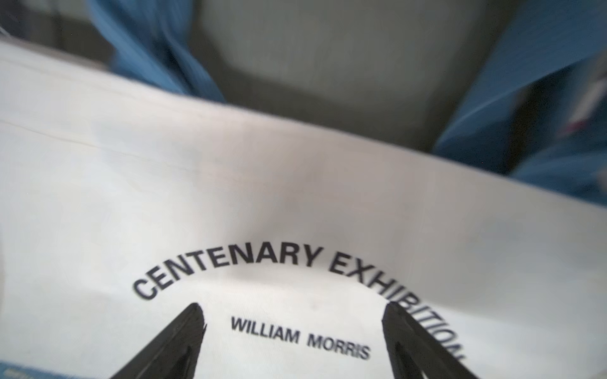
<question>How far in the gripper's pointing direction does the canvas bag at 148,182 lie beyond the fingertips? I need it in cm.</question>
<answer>2.2 centimetres</answer>
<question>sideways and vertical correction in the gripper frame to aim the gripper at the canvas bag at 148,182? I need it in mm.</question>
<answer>65 millimetres to the left, then 50 millimetres up</answer>
